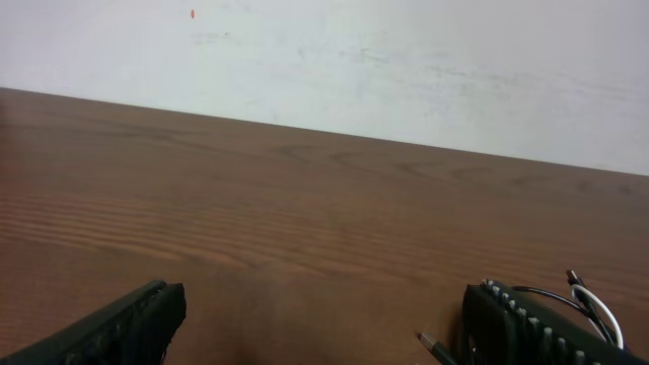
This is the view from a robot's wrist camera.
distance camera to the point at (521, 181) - 55.9 cm
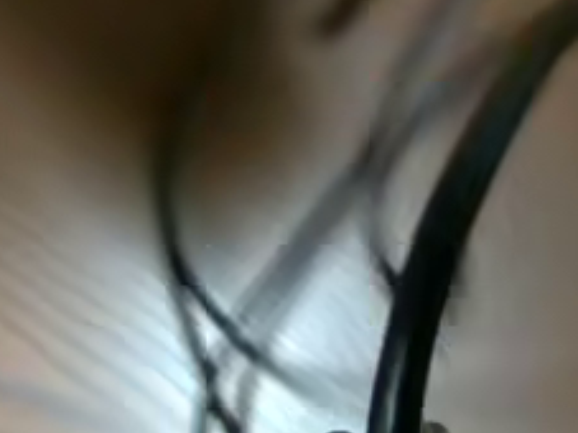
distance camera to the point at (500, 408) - 24.2 cm
